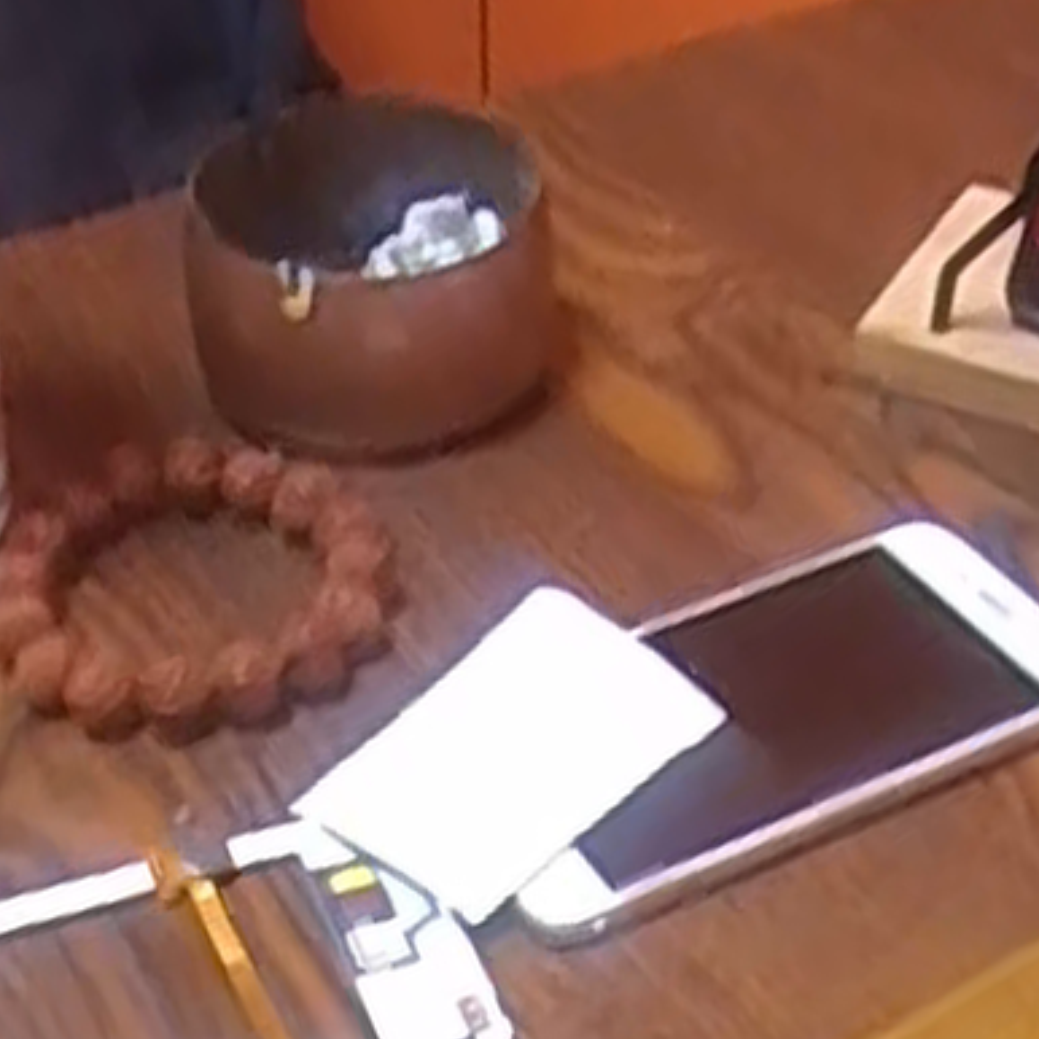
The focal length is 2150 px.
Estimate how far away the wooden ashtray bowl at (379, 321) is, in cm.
52.3
